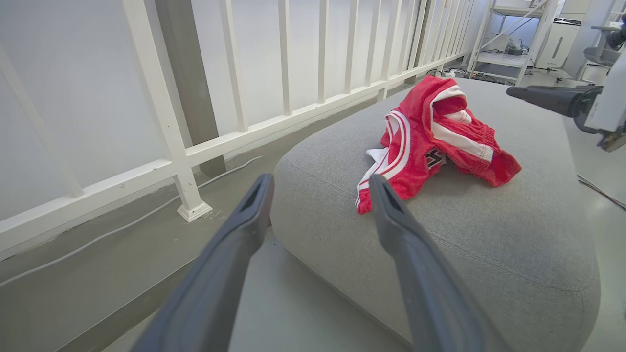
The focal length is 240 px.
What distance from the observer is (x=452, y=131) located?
0.329 metres

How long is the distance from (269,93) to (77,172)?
2.280 ft

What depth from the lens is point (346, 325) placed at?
50.9 cm

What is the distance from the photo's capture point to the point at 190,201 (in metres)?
0.669

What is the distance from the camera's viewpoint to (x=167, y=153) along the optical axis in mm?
576

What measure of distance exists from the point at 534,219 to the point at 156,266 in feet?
2.407

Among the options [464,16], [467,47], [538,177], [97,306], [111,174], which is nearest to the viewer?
[538,177]

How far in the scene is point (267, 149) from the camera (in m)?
1.039

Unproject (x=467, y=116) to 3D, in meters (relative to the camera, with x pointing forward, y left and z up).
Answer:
(0.349, -0.231, 0.077)

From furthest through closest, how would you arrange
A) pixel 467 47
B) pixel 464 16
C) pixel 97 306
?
1. pixel 467 47
2. pixel 464 16
3. pixel 97 306

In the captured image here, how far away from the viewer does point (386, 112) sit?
0.613 meters

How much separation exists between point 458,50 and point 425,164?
8.890 feet

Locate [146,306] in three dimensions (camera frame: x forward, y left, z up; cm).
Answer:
(50.4, 36.8, -30.9)

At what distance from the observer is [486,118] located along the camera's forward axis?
0.578 metres

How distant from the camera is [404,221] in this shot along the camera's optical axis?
0.259ft

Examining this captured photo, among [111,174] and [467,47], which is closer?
[111,174]

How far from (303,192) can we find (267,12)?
75.1 centimetres

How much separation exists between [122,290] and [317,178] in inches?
19.32

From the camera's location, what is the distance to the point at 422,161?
13.24 inches

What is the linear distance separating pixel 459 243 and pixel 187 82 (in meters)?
0.803

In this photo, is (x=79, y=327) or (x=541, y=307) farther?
(x=79, y=327)

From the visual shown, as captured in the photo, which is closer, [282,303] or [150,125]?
[282,303]

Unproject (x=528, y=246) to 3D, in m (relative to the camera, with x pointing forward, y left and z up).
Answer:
(0.291, -0.275, -0.101)
